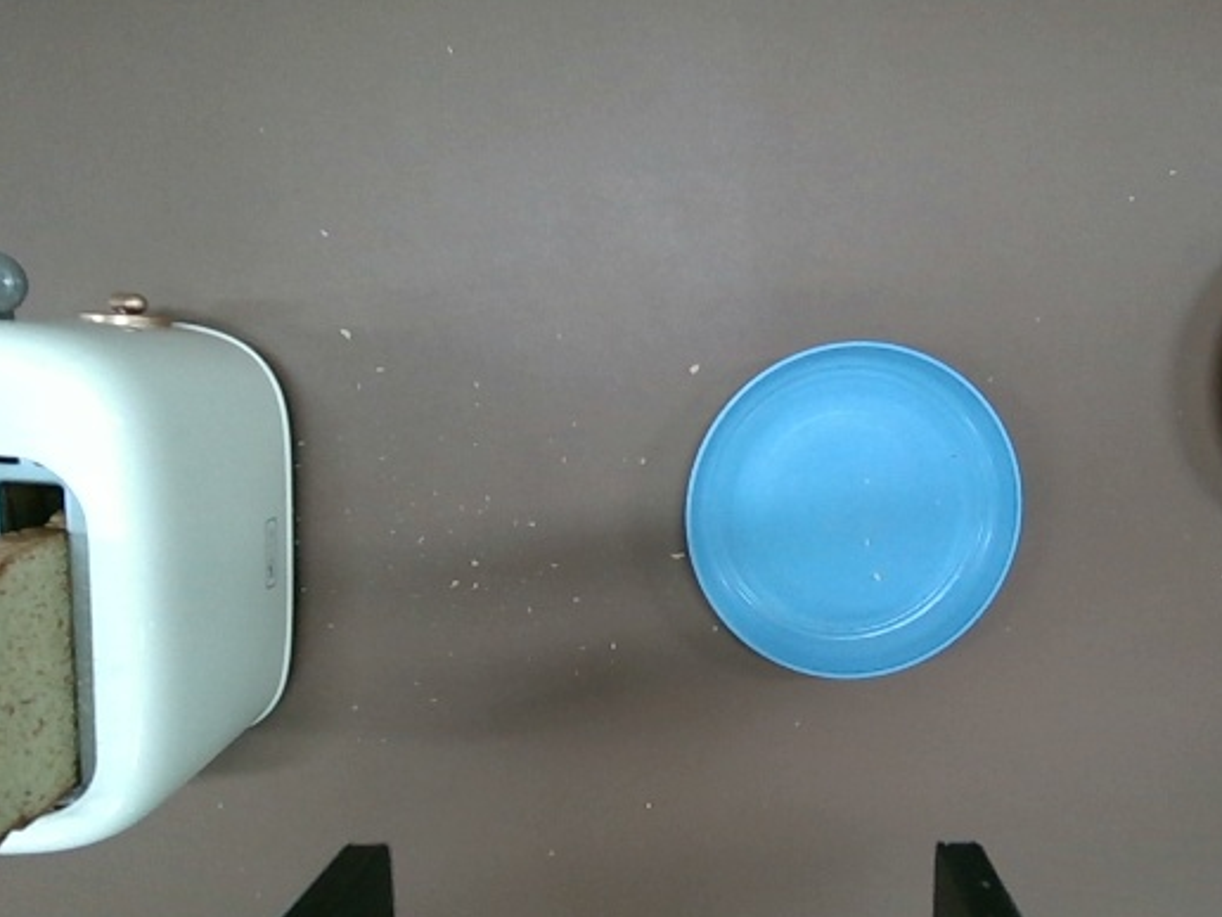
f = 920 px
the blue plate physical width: 7.8 in.
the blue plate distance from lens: 21.6 in.
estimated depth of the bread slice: 13.6 in.
